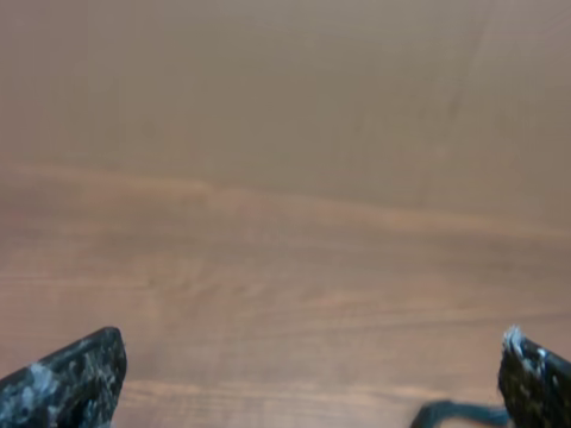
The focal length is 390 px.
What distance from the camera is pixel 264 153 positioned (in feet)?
2.025

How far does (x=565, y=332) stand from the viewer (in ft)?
1.393

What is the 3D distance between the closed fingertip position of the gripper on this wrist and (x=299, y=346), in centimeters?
28.4

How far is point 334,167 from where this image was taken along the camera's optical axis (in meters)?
0.633

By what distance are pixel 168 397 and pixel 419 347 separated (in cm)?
23.7

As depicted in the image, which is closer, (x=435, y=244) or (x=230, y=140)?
(x=435, y=244)

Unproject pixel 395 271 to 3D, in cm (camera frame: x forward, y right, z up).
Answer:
(48.7, 14.2, -7.4)

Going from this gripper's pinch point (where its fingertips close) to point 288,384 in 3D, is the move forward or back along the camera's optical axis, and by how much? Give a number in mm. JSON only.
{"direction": "forward", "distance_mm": 232}

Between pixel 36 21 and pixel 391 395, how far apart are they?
1.998ft

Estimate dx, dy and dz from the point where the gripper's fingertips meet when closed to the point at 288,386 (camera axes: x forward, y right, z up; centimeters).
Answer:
(22.9, -0.4, -11.1)

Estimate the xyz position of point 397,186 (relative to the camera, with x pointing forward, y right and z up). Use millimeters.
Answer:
(654, 195, 48)

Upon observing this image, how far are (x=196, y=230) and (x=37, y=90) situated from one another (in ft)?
0.987

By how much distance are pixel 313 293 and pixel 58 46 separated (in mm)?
465

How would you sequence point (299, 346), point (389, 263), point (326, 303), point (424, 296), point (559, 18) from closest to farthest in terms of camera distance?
1. point (299, 346)
2. point (326, 303)
3. point (424, 296)
4. point (389, 263)
5. point (559, 18)

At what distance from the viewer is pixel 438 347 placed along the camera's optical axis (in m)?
0.381

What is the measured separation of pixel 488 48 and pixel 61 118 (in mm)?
636

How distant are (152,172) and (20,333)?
326 mm

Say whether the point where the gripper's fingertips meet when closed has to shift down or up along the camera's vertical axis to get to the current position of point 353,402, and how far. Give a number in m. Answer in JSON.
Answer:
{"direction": "down", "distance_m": 0.124}

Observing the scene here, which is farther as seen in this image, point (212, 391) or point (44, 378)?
point (212, 391)

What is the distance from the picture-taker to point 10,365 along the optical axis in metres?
0.316

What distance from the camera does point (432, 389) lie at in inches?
13.23

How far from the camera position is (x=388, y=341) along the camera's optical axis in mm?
381

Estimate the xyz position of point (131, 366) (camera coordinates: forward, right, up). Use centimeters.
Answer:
(32.7, -12.6, -12.5)

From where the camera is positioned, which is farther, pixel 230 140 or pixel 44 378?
pixel 230 140

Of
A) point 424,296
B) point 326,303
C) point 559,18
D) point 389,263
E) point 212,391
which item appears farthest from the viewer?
point 559,18

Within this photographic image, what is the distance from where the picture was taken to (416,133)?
612mm

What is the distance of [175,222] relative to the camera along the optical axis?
0.523m
